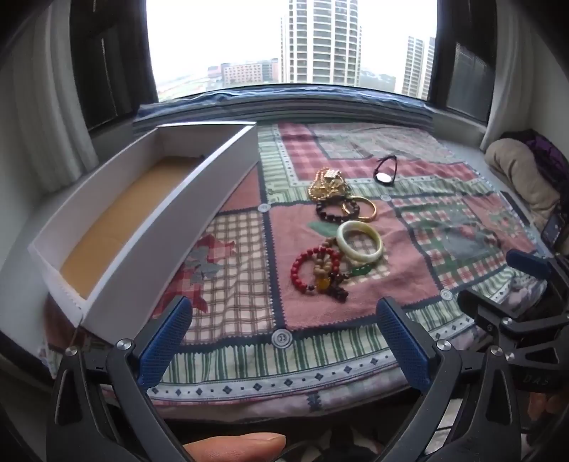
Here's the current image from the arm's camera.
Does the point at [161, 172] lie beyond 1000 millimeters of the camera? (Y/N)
N
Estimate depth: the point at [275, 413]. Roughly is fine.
178 millimeters
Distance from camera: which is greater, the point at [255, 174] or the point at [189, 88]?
the point at [189, 88]
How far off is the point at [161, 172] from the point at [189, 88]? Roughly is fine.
484 millimeters
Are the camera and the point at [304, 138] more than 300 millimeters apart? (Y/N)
Y
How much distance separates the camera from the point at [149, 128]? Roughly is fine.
616 millimeters
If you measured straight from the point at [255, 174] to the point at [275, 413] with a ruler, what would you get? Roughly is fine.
443 millimeters
